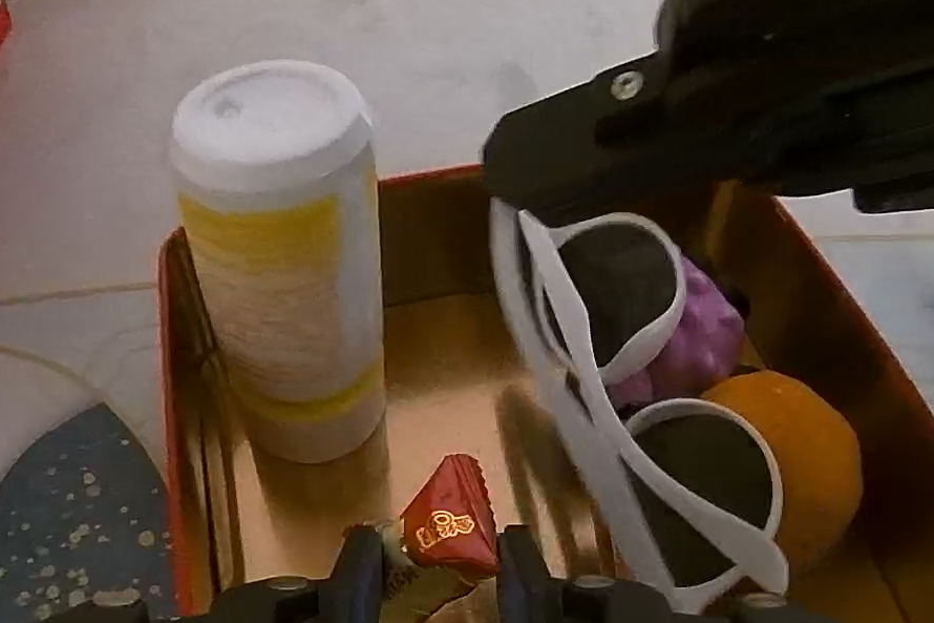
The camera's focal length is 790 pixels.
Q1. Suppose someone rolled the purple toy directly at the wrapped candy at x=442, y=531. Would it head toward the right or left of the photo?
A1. Left

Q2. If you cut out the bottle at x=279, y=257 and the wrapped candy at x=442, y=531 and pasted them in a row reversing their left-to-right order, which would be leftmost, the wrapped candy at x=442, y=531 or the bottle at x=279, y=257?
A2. The wrapped candy

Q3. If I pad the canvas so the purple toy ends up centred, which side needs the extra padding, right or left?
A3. Right

